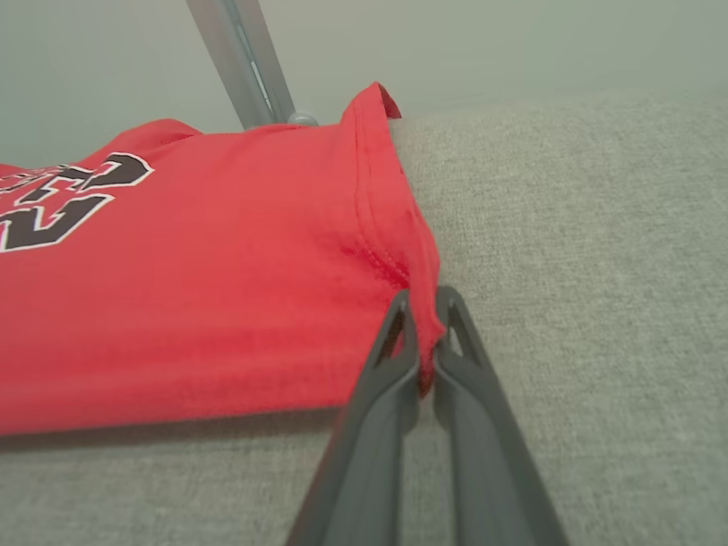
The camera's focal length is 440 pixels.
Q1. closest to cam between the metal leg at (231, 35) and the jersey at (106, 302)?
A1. the jersey

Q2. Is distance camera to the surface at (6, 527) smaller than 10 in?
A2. yes

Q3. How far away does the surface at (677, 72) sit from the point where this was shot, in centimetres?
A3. 47.1 cm

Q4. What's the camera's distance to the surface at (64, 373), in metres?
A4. 0.134 m

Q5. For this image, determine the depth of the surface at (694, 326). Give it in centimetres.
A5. 11.4 cm

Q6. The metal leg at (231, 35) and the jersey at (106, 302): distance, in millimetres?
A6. 453 mm

